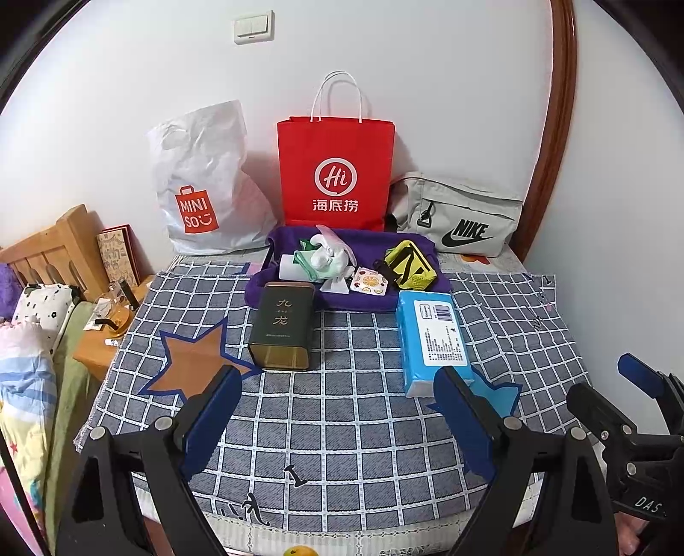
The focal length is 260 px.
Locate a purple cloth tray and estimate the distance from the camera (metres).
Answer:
[364,302], 0.425 metres

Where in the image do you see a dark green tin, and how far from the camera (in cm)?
(284, 325), 34.0 cm

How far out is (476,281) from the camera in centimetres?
52.4

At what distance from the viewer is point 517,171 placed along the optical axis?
1.877ft

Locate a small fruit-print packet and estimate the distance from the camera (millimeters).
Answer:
(369,281), 482 millimeters

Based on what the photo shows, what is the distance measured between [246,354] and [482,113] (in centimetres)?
75.8

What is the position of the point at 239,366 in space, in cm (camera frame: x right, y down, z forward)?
(-14.4, 10.1, 35.8)

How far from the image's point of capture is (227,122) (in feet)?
1.139

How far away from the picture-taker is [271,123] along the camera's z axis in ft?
1.635

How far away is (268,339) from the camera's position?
32.3 cm

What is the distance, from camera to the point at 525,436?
0.197 feet

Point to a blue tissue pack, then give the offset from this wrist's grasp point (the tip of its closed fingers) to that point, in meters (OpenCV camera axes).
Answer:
(434, 338), offset (0.132, 0.021, 0.209)

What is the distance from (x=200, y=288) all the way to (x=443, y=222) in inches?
21.07

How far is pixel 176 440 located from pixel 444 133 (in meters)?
0.717

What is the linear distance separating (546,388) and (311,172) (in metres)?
0.602

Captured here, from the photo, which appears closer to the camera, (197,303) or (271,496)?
(271,496)

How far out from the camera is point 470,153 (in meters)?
0.552

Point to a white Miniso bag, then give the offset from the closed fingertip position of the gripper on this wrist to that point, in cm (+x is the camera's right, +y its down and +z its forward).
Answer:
(201,184), offset (-24.7, -23.9, 26.8)

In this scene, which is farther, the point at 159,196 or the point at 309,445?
the point at 159,196

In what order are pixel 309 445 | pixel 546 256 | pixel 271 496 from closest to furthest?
pixel 271 496
pixel 309 445
pixel 546 256

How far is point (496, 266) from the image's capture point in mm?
578

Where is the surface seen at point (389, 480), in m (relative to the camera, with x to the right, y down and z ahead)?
(0.061, 0.218, 0.254)

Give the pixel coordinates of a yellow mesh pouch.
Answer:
[411, 263]
